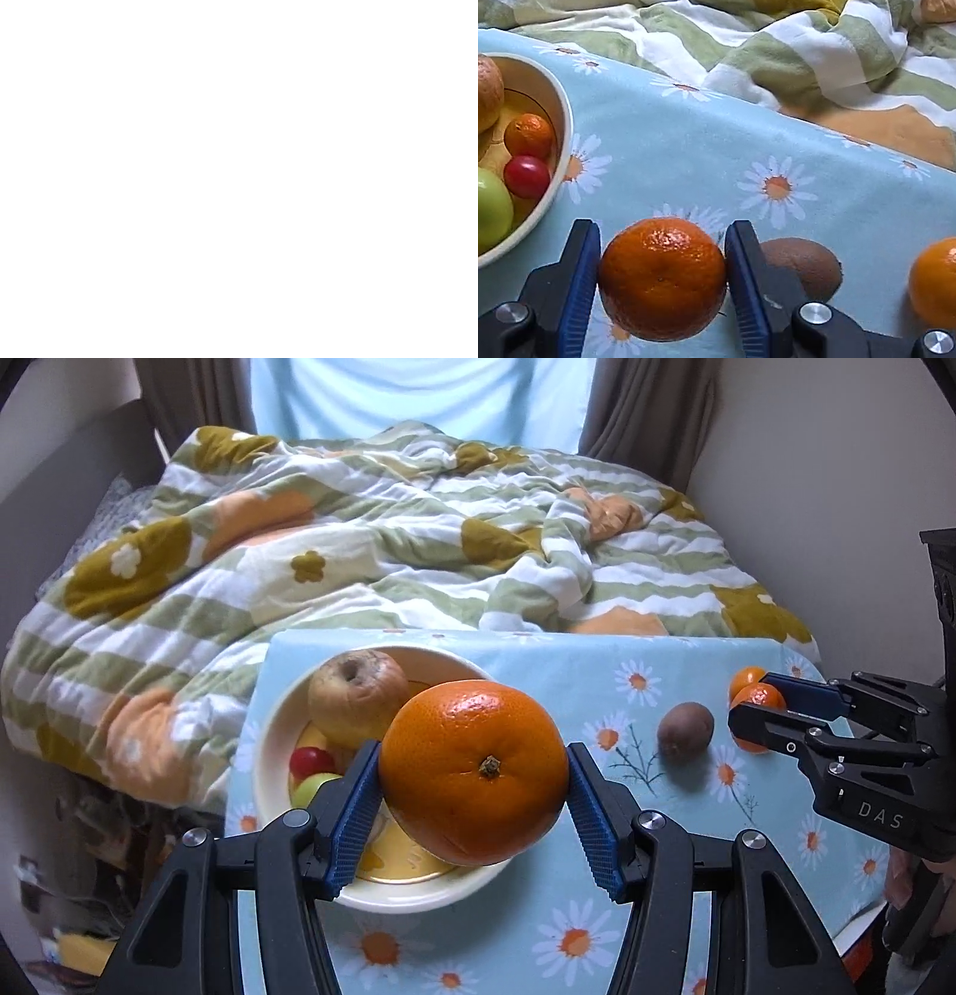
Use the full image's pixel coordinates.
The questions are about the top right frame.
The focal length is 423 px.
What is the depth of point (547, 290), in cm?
8.8
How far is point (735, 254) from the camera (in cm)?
10.7
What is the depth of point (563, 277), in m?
0.093
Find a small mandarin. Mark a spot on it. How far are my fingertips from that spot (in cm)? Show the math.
Where the fingertips would meet: pixel (661, 244), depth ≈ 12.9 cm
Small mandarin: pixel (527, 134), depth ≈ 29.1 cm
Ahead = object depth − fingertip depth = 29.1 − 12.9 = 16.2 cm
Right of the fingertips ≈ -9.4 cm
Down from the fingertips ≈ -3.2 cm
Straight-line distance = √(ahead² + right² + down²) = √(16.2² + (-9.4)² + (-3.2)²) = 19.0 cm
